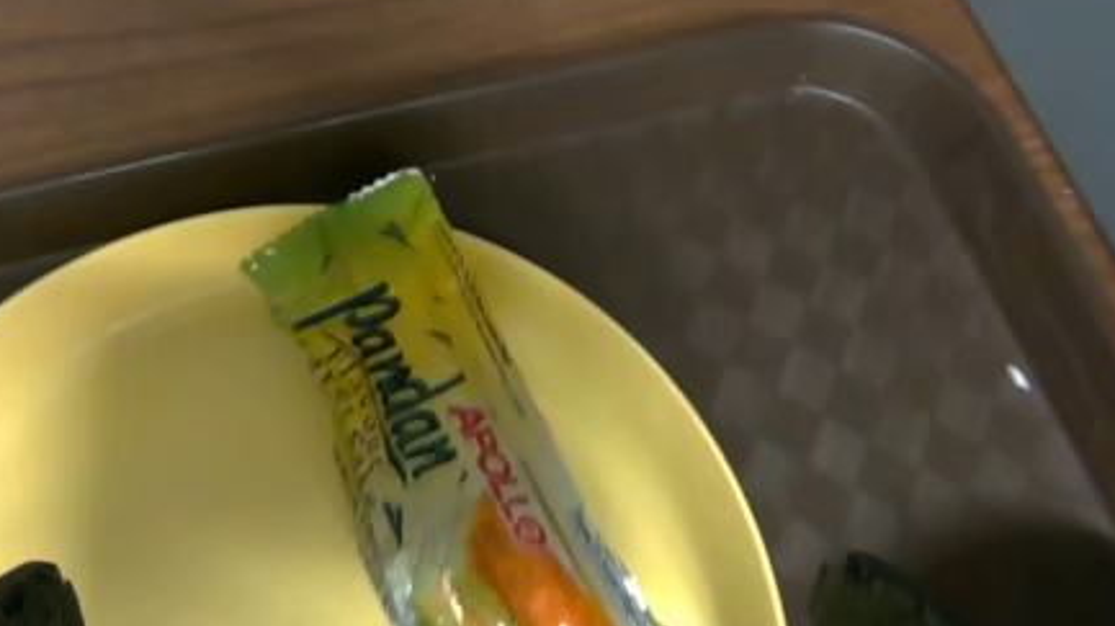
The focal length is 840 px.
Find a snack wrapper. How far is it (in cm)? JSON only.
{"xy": [505, 588], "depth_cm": 16.4}
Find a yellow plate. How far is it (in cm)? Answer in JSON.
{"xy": [101, 444], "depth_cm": 17.6}
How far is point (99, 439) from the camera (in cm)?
17.6
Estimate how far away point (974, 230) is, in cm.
21.5
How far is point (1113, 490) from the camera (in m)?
0.20
